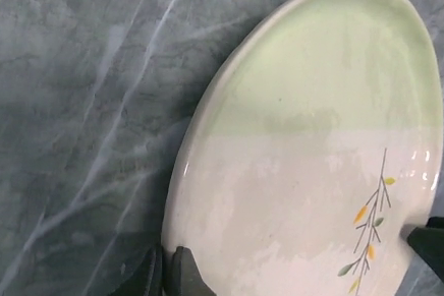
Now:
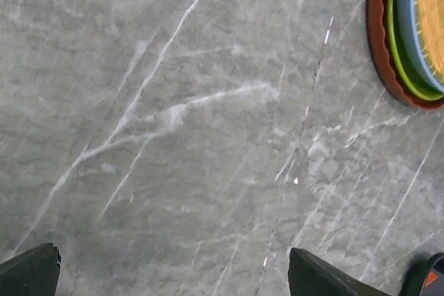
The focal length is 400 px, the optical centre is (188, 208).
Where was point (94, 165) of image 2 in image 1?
[59, 239]
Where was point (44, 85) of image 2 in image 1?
out of view
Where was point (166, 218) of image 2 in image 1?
hidden
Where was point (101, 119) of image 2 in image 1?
[61, 169]
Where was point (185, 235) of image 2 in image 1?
hidden
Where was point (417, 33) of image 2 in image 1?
out of view
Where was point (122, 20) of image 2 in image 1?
out of view
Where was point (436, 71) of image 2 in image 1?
out of view
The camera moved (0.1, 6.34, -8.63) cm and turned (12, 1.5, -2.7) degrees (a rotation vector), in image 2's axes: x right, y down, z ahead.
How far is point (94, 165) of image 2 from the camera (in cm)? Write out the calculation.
Match in image 1: (59, 239)
Lens distortion: small
Corrected for the turn = (59, 239) rotated by (-12, -1.5, 2.7) degrees = (39, 320)
Parallax in y = 320 − 165 = 155 px
Pixels from centre = 320 − 208 = 112 px
Depth = (focal length × move down − pixels from centre × move ahead) / parallax = (400 × 6.34 − 112 × (-8.63)) / 155 = (2536 − (-966.56)) / 155 = 3502.56 / 155 = 22.6 cm
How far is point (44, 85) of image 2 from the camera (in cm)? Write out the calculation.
Match in image 1: out of view, so can't triangulate
Estimated depth ≈ 20.6 cm
